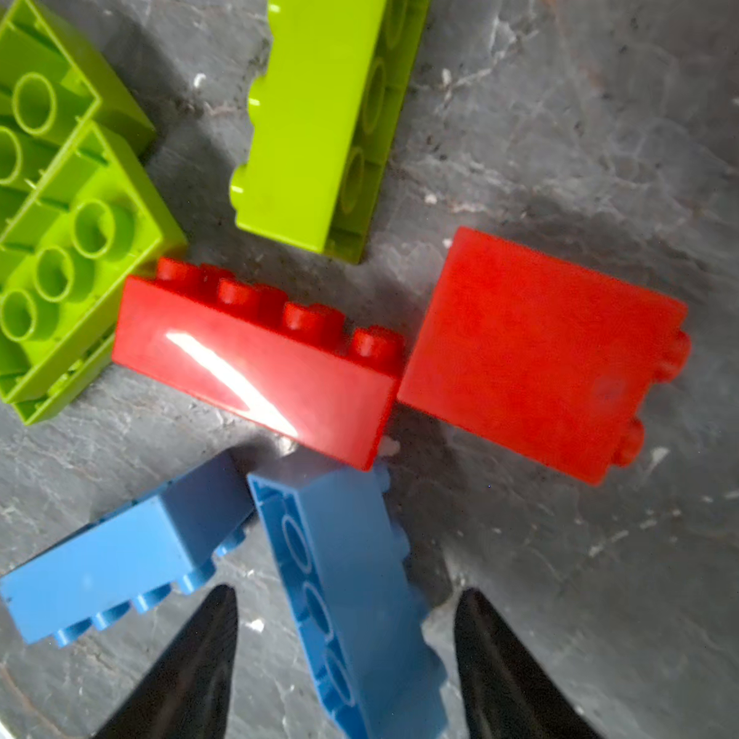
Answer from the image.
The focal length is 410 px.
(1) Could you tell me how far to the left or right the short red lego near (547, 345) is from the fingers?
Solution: Looks like 32 millimetres right.
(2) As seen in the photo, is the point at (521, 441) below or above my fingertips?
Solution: In the photo, the point at (521, 441) is above the fingertips.
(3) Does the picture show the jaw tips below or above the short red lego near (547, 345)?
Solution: The jaw tips appear below the short red lego near (547, 345) in the picture.
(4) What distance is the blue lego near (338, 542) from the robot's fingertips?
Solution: My estimate: 21 millimetres.
